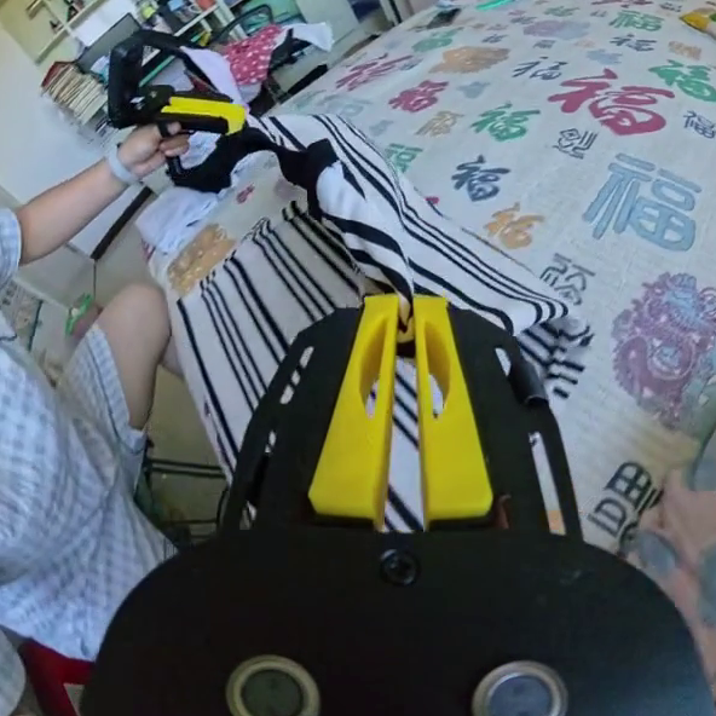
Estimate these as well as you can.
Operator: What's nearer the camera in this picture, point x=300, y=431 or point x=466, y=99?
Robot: point x=300, y=431
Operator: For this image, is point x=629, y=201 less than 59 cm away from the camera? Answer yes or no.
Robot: yes
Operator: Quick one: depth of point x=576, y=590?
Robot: approximately 4 cm
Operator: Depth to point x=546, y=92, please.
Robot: approximately 37 cm
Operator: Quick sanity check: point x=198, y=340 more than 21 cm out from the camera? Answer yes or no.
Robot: yes
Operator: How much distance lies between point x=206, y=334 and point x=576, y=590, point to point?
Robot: approximately 54 cm
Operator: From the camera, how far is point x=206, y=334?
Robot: approximately 50 cm
